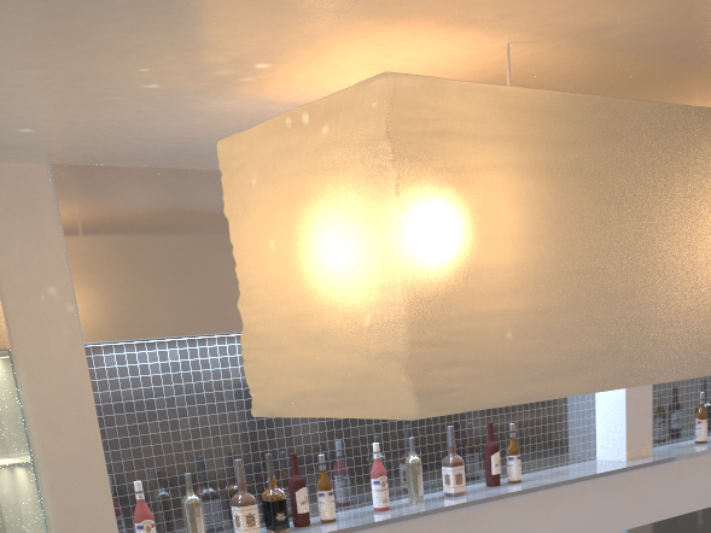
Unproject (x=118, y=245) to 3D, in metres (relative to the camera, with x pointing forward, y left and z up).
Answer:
(2.28, 0.49, 0.03)

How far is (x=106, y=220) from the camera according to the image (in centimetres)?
228

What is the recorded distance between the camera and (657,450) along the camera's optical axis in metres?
3.38

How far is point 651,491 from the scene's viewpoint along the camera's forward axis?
312 centimetres

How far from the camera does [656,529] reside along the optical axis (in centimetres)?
231

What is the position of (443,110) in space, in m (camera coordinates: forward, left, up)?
(1.48, -0.12, 0.18)

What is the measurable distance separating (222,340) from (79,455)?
0.50 metres

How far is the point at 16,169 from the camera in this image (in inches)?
86.3

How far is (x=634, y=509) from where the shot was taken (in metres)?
3.07

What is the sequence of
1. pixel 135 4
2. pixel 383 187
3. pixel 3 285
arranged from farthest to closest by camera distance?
1. pixel 3 285
2. pixel 383 187
3. pixel 135 4

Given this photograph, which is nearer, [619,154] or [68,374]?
[619,154]

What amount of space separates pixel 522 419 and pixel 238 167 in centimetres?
163

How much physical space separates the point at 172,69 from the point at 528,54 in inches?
20.0

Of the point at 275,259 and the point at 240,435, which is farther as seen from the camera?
the point at 240,435

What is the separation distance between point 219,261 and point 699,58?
1095mm

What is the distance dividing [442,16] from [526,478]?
1.82 metres

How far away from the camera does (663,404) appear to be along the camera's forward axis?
11.5ft

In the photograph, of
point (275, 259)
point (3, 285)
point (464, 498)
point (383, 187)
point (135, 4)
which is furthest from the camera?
point (464, 498)

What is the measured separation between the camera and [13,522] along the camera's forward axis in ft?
6.73

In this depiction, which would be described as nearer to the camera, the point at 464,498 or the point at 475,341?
the point at 475,341

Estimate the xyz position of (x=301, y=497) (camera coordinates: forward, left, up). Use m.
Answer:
(2.50, 0.14, -0.54)

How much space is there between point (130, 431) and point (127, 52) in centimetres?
107

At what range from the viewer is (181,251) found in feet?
7.76
